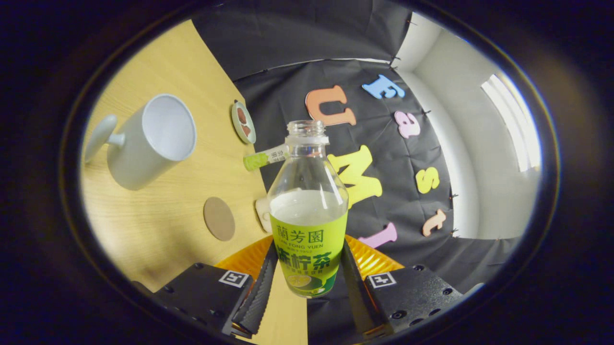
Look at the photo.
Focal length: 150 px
Tell me which of the coaster at (219,218) and the spot at pixel (402,109) is more distant from the lens.

spot at pixel (402,109)

Determine the distance from the spot at pixel (427,247) to the coaster at (219,218). [millimeters] Digits only.

1258

Can you tell if the spot at pixel (388,150) is closer to the camera than the spot at pixel (243,166)? (yes/no)

no

I need to know: is the spot at pixel (217,198) over 150 mm from the camera? (yes/no)

yes

the depth at the spot at pixel (401,240) in millimeters? Digits only.

757

